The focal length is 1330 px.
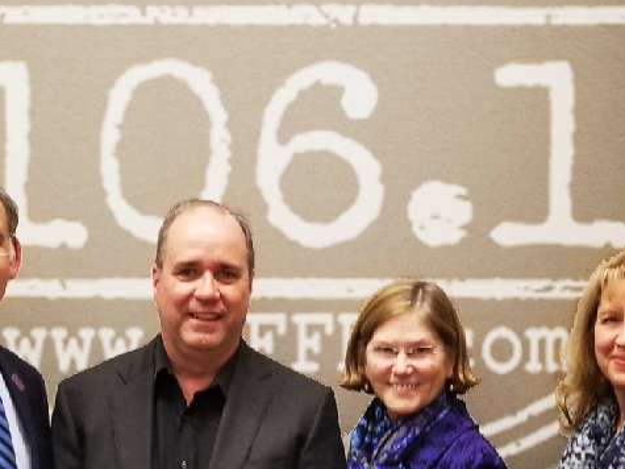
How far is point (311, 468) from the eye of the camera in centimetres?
265

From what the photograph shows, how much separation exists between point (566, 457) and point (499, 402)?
0.60m

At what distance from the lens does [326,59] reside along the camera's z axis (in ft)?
10.7

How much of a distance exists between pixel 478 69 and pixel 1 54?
117cm

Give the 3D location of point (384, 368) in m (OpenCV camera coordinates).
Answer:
(0.15, 0.27, 2.69)

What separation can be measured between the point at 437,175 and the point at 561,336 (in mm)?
494

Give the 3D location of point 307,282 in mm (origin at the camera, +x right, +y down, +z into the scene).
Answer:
(-13, 117, 3261)

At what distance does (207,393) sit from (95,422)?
0.23m

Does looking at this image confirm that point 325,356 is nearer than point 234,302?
No

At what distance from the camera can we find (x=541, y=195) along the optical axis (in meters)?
3.26

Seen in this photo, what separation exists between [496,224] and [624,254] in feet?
2.05

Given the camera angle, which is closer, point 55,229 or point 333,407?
point 333,407

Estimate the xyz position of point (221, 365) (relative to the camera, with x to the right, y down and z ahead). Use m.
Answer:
(-0.19, 0.27, 2.72)

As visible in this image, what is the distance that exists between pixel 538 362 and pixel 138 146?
1.11 m

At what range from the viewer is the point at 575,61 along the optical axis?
327 centimetres

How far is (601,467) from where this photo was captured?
2584 millimetres

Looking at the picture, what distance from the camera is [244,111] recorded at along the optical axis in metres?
3.27

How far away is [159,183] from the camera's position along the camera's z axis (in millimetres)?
3263

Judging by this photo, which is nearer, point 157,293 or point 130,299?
point 157,293

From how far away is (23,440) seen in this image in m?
2.67

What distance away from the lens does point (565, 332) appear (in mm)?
3266
